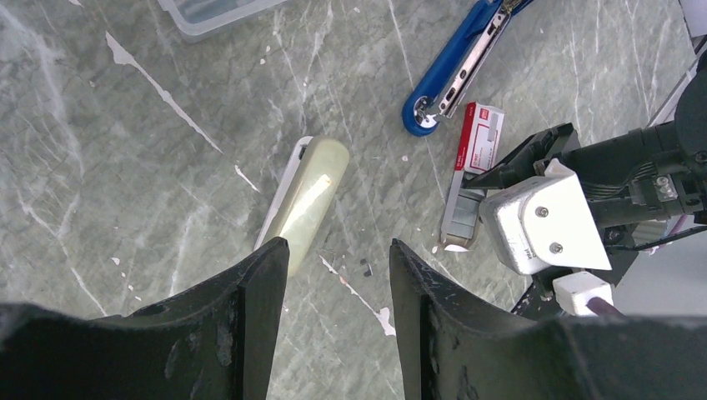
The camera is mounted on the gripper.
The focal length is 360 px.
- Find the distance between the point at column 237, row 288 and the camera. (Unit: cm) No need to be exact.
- It's roughly 9 centimeters from the lens.
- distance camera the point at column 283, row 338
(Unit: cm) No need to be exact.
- The point at column 283, row 338 sits about 30 centimeters away.
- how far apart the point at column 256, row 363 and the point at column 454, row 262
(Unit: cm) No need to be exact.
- It's about 29 centimeters.
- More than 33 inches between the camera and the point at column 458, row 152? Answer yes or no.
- no
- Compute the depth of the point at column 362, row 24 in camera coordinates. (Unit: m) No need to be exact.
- The point at column 362, row 24 sits about 0.30 meters away.
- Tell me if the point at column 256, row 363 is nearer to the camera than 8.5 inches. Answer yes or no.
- yes
